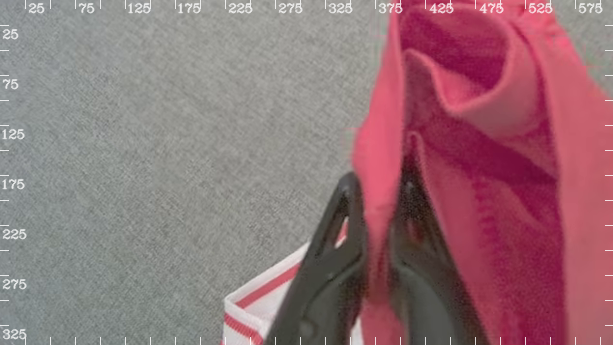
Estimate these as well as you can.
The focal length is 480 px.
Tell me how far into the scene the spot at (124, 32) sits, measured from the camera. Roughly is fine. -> roughly 24 cm
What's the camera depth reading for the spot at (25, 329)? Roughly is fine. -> roughly 24 cm
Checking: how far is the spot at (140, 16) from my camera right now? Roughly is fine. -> roughly 24 cm
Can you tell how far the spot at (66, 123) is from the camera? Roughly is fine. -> roughly 24 cm
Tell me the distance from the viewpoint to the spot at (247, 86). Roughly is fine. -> roughly 22 cm
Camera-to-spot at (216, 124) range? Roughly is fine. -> roughly 22 cm
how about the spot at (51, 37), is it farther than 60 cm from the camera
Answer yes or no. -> no
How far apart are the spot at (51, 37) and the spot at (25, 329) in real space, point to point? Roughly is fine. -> roughly 14 cm
